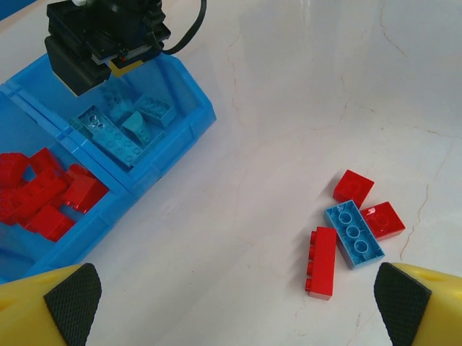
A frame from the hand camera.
Operator: For the red lego at column 321, row 264 to reach the location of the blue plastic tray at column 162, row 79, what distances along the camera's left/right, up/down and forward/back are needed? In cm, please. Positive means right and down and forward.
Robot: (-17.8, -21.3, +12.0)
Operator: To line up sideways with the small red plastic brick at column 382, row 219, should the gripper move to the left or to the right?
Robot: right
Operator: in the photo, does the small red plastic brick at column 382, row 219 have to go down or up to get to the blue plastic tray at column 162, row 79?
Robot: up
Operator: Does the gripper undershoot the small red plastic brick at column 382, row 219 with its fingertips when it advances 8 cm in its pointing direction?
Robot: yes
